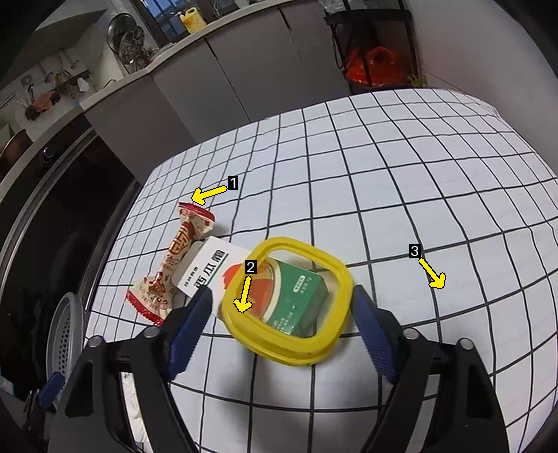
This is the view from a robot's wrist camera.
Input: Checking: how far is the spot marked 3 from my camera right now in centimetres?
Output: 10.6
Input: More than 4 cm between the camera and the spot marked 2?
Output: Yep.
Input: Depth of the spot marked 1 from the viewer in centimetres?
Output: 27.3
